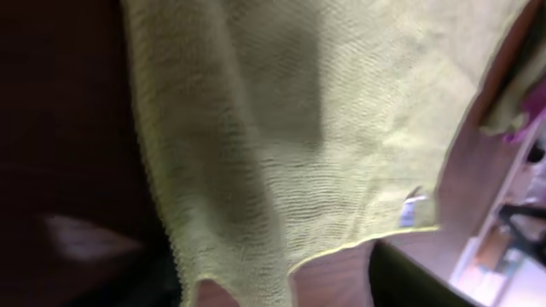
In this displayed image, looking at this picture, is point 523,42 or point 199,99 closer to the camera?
point 199,99

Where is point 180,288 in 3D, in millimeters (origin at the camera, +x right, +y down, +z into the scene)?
(-31, 44, 90)

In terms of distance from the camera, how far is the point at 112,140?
0.234 feet

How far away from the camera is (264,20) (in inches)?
3.45

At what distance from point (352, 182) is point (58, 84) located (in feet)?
0.468

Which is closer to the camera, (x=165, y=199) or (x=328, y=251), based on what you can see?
(x=165, y=199)

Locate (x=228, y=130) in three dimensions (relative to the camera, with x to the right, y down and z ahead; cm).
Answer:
(-1.5, -0.7, 8.9)

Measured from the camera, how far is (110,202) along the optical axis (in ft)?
0.252

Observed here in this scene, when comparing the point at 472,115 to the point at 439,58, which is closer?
the point at 439,58

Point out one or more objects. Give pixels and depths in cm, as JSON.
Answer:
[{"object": "cloth", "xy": [290, 128], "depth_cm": 11.4}]

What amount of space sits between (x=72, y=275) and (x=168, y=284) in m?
0.026

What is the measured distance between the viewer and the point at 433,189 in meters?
0.283

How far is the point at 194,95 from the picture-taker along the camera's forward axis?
0.079 meters

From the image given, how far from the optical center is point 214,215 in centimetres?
9.5

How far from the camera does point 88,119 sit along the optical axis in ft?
0.217

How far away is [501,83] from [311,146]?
37.0 cm

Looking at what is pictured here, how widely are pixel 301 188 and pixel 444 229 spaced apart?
1.465ft

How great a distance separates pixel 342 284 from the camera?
23.0cm
